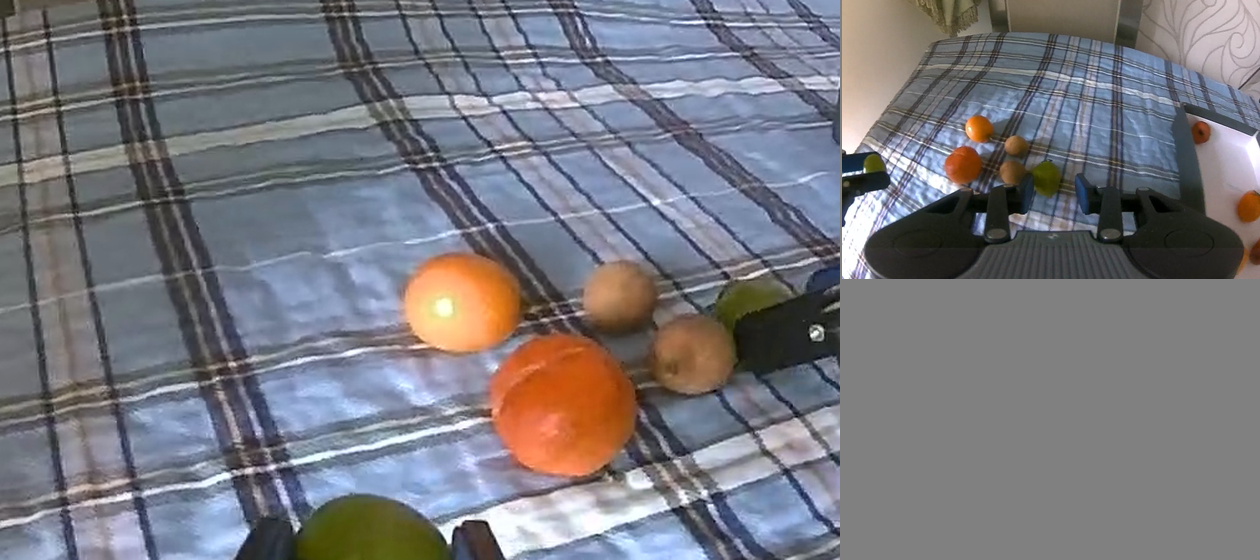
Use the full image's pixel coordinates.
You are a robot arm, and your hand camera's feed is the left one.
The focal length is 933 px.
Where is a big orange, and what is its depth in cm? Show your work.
Position in the image: (563, 407)
Endpoints: (511, 355), (614, 458)
Size in pixels = √((614 − 511)² + (458 − 355)²) = 146 px
Actual size ≈ 3.9 cm
Depth = focal length × actual size / size in pixels = 933 × 3.9 / 146 = 24.9 cm
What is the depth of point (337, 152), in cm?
37.6
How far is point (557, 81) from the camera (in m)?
0.44
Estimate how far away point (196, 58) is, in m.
0.41
